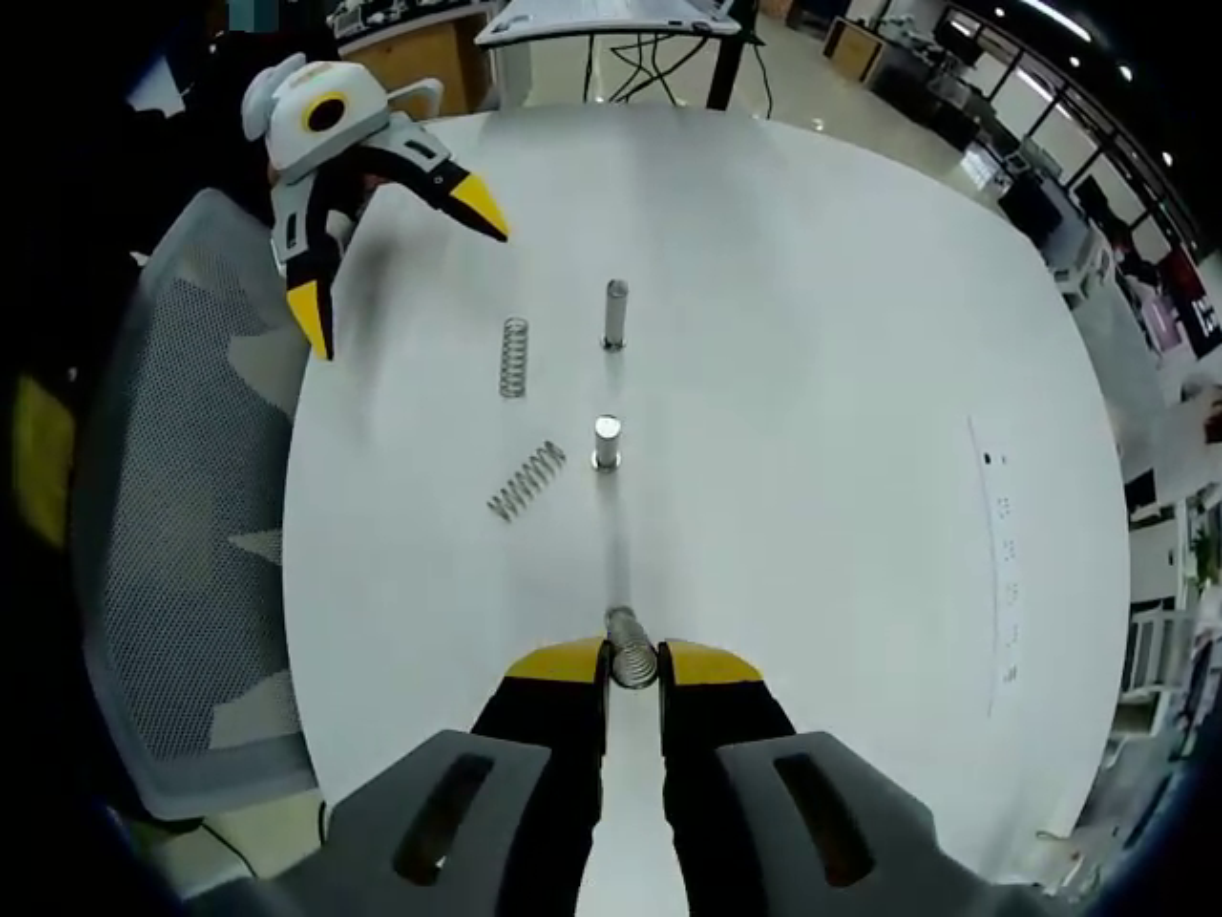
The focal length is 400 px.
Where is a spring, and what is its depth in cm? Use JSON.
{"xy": [545, 463], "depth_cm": 23.5}
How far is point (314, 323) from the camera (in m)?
0.162
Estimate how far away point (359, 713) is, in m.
0.183
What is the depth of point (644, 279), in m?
0.275
